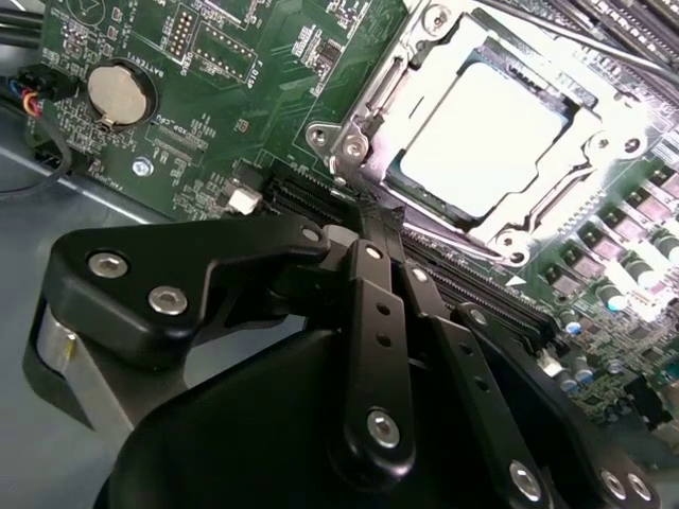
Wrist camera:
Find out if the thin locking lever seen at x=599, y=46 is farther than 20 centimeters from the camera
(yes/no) No
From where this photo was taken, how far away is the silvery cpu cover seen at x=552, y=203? 0.154 meters
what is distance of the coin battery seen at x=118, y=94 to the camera 0.142 meters
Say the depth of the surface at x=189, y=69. 0.142 meters
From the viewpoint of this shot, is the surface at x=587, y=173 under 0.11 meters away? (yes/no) No
